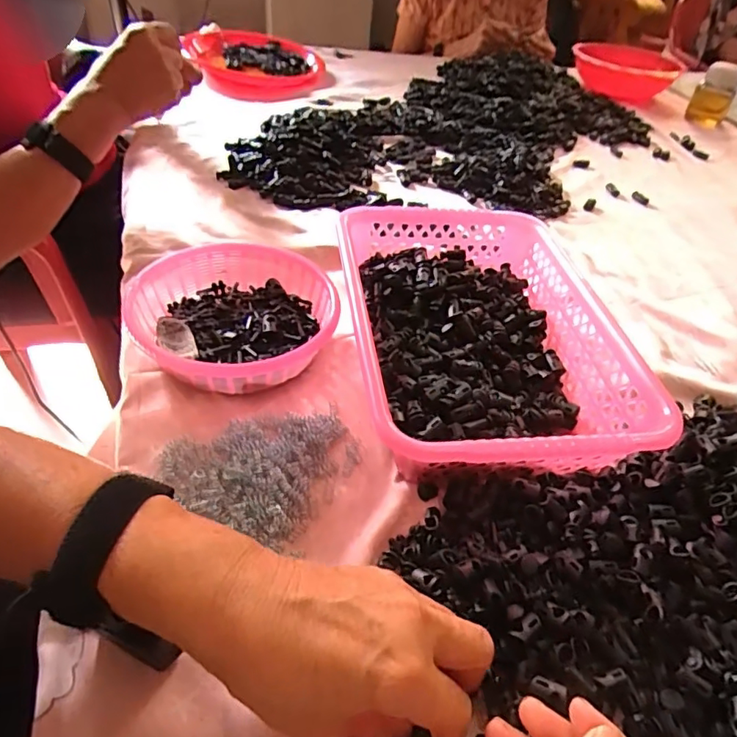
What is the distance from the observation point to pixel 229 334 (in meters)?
0.460

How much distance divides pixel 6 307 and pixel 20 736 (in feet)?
1.828

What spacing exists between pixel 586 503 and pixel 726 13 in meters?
1.768

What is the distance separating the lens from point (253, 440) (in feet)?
1.278

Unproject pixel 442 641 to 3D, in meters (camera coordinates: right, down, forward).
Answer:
(0.034, 0.127, 0.242)

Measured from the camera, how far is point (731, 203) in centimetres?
81.7

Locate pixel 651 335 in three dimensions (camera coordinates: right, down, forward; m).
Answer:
(0.295, -0.034, 0.541)

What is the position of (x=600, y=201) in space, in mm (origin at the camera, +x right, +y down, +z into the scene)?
(340, -244, 765)

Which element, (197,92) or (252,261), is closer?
(252,261)

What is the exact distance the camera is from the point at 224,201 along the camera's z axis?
2.135ft

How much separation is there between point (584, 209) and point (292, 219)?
41.6 cm

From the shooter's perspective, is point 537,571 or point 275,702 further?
point 537,571

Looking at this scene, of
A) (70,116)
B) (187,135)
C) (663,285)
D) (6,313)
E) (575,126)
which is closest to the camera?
(70,116)

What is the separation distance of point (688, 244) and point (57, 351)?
2.873 feet

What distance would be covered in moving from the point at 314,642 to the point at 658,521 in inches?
10.48

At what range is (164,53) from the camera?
1.871 feet

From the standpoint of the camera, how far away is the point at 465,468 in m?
0.365

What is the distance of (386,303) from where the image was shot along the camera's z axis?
0.478 meters

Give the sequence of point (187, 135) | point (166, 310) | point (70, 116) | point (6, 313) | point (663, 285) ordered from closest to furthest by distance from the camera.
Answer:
1. point (166, 310)
2. point (70, 116)
3. point (663, 285)
4. point (6, 313)
5. point (187, 135)

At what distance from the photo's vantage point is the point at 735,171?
0.919 m

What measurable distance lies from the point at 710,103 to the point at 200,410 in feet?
4.009

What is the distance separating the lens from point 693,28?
1.629 m
